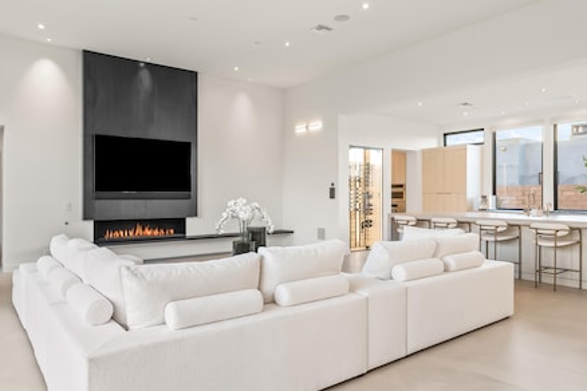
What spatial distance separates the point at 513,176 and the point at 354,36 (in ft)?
18.7

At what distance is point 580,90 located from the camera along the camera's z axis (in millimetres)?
7693

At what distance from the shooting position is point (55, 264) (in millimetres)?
3599

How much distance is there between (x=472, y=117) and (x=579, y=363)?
26.2ft

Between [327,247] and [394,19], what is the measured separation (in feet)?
14.0

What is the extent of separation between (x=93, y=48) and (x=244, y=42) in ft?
8.63

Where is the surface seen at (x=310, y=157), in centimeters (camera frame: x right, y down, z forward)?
(36, -81, 935)

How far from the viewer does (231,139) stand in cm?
934

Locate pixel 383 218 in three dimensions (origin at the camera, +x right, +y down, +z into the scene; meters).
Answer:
(2.02, 0.53, 9.72)

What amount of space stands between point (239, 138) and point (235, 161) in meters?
0.51

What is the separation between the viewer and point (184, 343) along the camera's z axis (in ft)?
7.11

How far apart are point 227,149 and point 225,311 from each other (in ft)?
23.3

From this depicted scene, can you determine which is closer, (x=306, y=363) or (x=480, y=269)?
(x=306, y=363)

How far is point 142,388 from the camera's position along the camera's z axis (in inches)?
79.2

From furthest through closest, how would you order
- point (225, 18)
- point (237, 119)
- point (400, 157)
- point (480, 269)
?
1. point (400, 157)
2. point (237, 119)
3. point (225, 18)
4. point (480, 269)

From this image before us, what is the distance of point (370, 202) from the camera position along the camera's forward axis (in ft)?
32.2

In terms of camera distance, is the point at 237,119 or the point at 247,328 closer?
the point at 247,328

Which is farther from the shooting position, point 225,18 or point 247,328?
point 225,18

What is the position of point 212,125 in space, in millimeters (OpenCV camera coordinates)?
(-1684, -1453, 9090)

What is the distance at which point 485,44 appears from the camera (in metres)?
6.08

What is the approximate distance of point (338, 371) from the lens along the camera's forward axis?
2814mm

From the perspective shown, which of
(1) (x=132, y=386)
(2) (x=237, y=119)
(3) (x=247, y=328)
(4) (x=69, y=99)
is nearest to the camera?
(1) (x=132, y=386)

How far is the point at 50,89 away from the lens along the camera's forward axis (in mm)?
7303
